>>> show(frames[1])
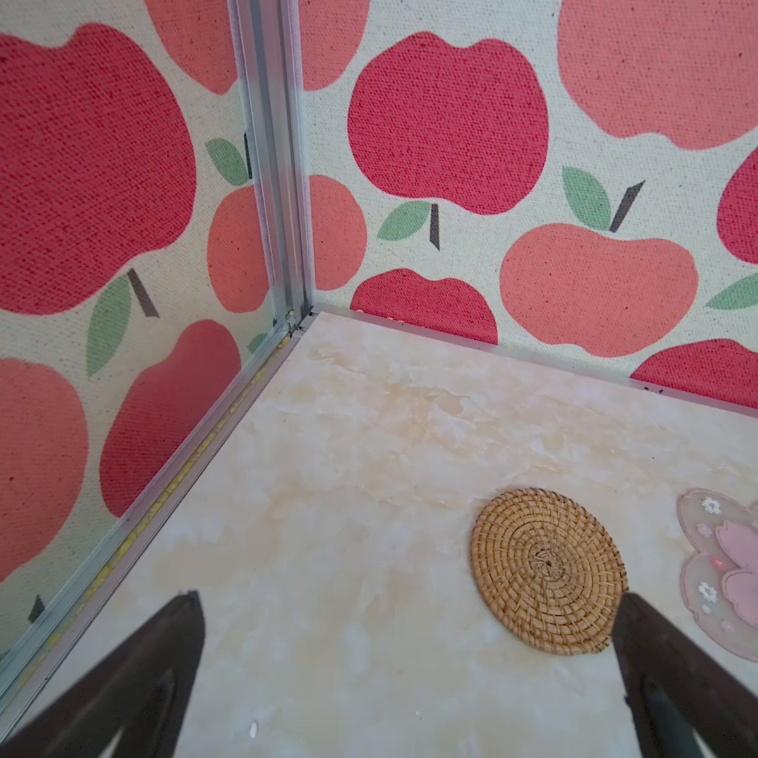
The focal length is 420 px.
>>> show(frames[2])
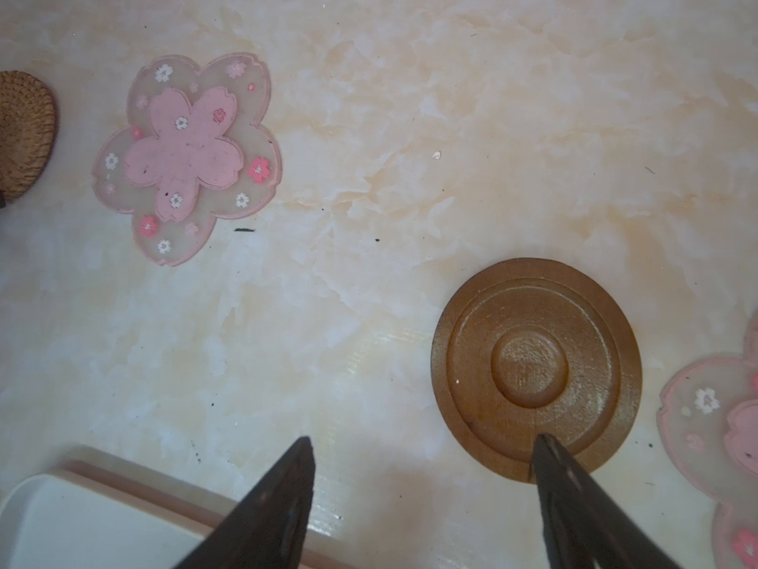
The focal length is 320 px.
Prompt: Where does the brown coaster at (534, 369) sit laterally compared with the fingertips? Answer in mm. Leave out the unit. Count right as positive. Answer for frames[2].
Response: 62

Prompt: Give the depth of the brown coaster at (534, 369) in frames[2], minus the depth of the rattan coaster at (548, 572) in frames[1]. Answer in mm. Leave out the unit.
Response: -117

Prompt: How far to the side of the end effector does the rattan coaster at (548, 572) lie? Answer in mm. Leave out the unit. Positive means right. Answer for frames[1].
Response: 96

